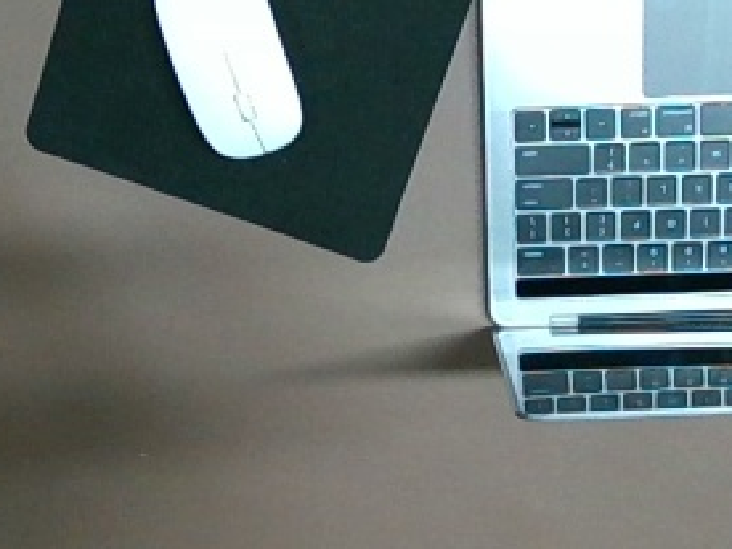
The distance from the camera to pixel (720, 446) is 0.580m.
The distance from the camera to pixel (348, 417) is 0.589m.
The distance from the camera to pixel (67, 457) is 0.605m.
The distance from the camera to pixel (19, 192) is 0.575m.
